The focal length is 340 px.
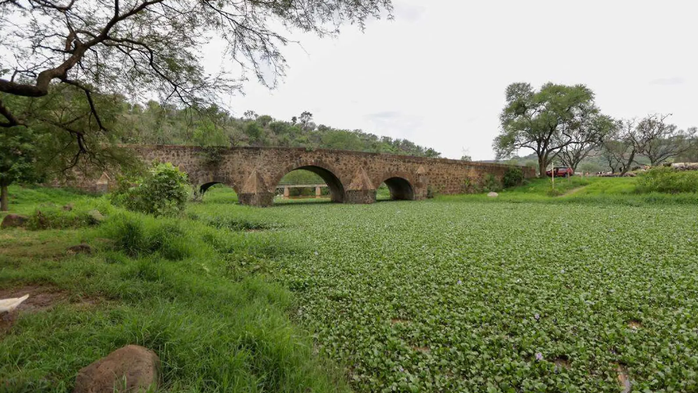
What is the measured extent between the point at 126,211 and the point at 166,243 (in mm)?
2413

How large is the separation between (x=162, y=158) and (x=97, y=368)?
14725 mm

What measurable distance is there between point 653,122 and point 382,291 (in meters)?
36.2

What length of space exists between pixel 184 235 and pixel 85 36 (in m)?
3.18

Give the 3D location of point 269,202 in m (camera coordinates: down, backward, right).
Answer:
(0.30, -16.54, -3.80)

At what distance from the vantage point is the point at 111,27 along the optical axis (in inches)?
199

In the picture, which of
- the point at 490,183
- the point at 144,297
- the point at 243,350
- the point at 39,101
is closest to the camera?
the point at 243,350

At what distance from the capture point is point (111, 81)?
5.46m

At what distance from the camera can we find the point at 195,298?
312 centimetres

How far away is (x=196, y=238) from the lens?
5350 mm

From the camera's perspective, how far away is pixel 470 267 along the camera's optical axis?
14.3 ft

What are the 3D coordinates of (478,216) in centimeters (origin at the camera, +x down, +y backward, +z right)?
(62, -1001, 389)

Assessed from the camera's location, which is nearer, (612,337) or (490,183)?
(612,337)

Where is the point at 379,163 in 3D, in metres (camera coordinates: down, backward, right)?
(-1.94, -19.86, 1.82)

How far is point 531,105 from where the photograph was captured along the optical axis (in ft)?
85.6

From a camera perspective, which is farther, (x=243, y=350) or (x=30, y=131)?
(x=30, y=131)

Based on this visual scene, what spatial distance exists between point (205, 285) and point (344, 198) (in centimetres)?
1561

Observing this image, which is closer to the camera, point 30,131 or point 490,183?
point 30,131

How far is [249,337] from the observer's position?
2.42 metres

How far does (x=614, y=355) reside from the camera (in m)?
2.20

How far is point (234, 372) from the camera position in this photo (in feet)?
6.57

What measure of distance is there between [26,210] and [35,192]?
3743 millimetres

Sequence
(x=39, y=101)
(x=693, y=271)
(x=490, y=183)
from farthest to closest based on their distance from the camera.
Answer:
(x=490, y=183), (x=39, y=101), (x=693, y=271)
